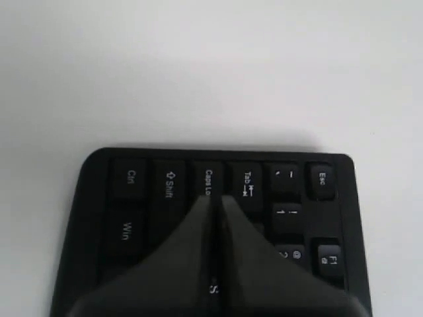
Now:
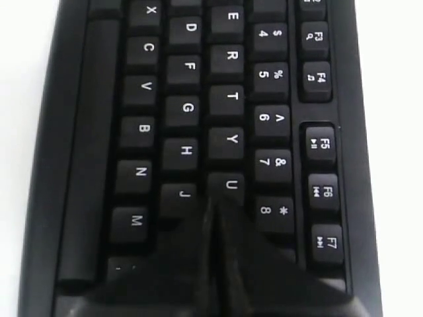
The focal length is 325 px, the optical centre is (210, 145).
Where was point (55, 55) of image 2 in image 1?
out of view
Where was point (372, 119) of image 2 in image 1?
out of view
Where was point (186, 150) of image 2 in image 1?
out of view
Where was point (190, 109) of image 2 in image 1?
out of view
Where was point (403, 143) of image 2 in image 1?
out of view
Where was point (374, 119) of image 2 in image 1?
out of view
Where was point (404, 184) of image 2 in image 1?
out of view
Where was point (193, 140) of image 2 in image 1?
out of view
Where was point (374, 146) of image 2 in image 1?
out of view
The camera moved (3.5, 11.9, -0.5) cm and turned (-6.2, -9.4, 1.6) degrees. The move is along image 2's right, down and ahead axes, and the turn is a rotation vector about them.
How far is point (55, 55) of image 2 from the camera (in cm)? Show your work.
In image 1: out of view, so can't triangulate
Depth: about 15.7 cm
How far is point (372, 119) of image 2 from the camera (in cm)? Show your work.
In image 1: out of view, so can't triangulate
Depth: about 15.6 cm
